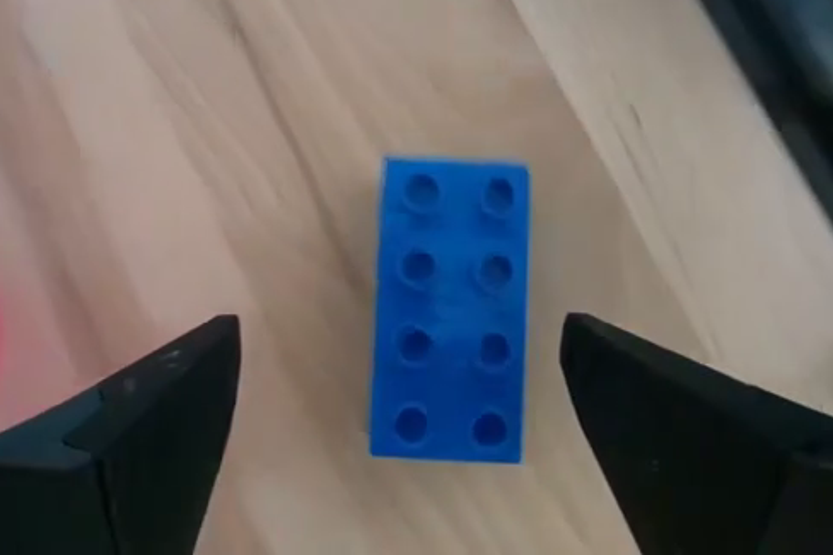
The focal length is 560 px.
how much further does the gripper need to advance to be level with the blue studded block
=> 8 mm
how much do we shift the wrist sideways to center the fingers on the blue studded block
=> Right: 10 mm
